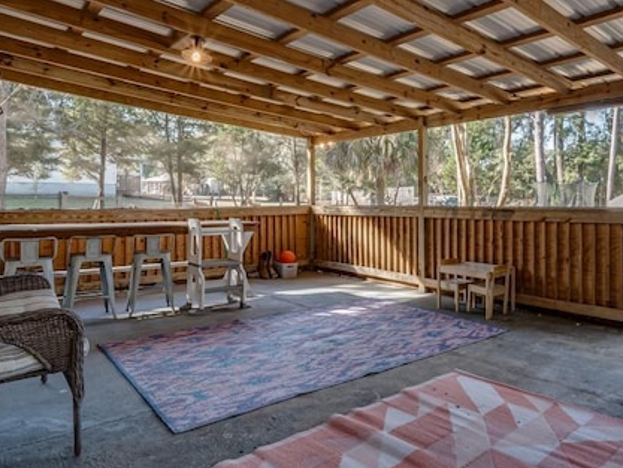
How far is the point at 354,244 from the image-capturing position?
8200 millimetres

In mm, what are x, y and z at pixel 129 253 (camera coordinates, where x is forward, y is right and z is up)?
(7202, -2665, -252)

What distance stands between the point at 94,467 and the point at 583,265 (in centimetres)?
492

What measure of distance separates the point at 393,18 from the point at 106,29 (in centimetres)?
252

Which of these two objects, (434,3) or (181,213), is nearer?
(434,3)

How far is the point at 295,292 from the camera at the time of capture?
6.81m

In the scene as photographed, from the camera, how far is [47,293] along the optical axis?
3509 mm

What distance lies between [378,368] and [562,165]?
8109mm

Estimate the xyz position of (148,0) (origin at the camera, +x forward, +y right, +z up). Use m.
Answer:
(3.58, -1.26, 1.82)

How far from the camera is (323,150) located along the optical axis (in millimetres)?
10728

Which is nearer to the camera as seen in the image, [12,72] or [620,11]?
[620,11]

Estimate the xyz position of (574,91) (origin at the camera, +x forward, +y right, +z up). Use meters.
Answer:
(4.92, 2.98, 1.61)

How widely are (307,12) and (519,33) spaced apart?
1.83 metres

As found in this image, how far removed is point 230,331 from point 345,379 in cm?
171

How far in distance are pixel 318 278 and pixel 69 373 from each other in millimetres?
5650

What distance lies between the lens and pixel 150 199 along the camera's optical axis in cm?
869

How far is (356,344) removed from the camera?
4263mm

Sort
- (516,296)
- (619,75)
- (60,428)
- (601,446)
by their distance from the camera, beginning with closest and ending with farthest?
(601,446) < (60,428) < (619,75) < (516,296)

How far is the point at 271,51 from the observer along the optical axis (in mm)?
4316

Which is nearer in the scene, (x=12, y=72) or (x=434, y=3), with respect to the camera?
(x=434, y=3)

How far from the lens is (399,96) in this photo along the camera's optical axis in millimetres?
5550

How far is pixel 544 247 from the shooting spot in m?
5.42

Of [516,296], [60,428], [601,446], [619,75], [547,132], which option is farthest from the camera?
[547,132]
